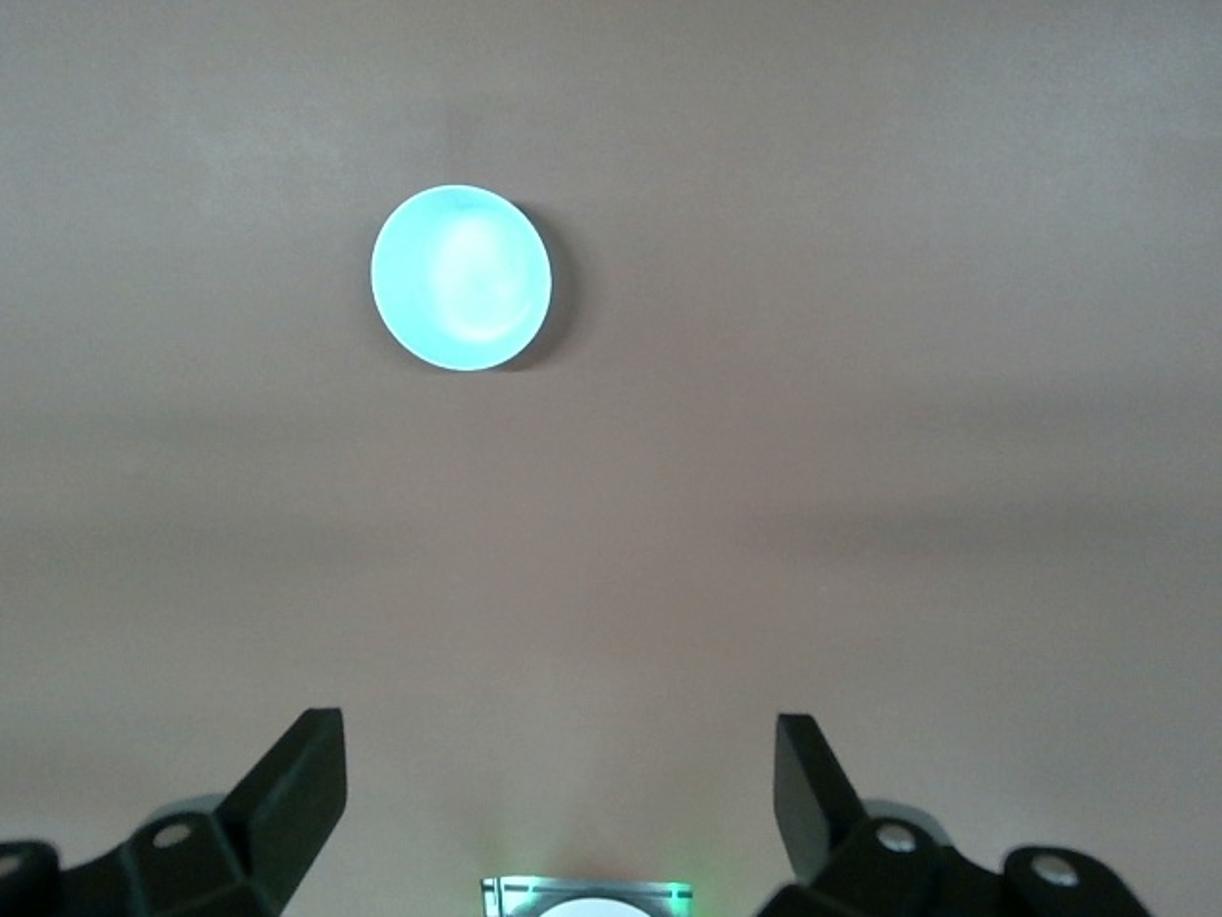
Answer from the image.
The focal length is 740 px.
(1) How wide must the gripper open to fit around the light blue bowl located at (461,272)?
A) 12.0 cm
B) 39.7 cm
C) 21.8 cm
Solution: A
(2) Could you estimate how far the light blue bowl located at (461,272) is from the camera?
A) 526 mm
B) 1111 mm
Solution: A
